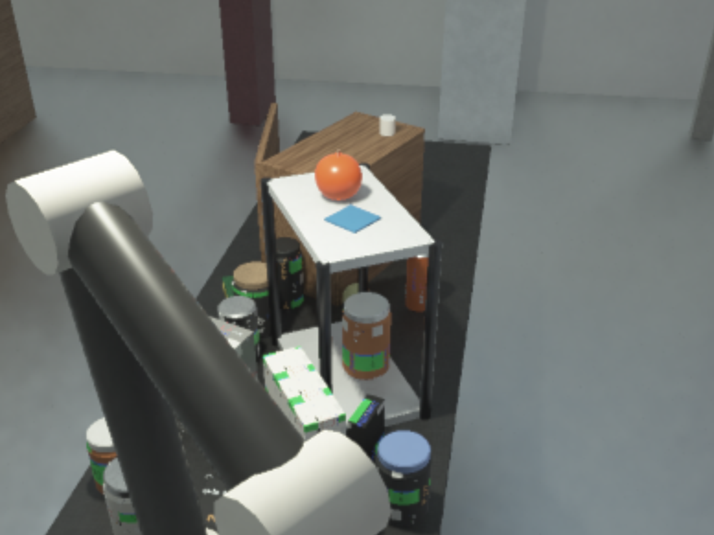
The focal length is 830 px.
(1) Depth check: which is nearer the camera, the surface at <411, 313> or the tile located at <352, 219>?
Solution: The tile located at <352, 219> is closer.
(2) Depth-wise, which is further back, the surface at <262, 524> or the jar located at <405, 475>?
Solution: The jar located at <405, 475>.
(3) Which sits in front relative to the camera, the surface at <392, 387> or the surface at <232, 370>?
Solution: Going with the surface at <232, 370>.
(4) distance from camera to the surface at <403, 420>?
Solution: Around 1.37 m.
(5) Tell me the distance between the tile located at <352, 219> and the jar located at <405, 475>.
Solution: Around 0.39 m.
